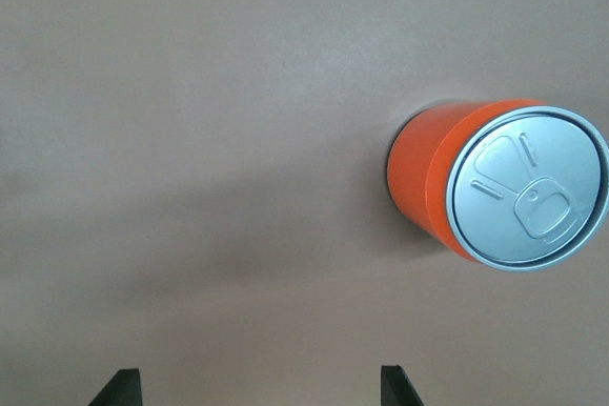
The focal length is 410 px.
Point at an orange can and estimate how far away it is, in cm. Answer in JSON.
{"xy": [507, 180], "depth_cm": 39.5}
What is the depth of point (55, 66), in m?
0.55
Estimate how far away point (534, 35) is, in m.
0.55
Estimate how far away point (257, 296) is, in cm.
64.4
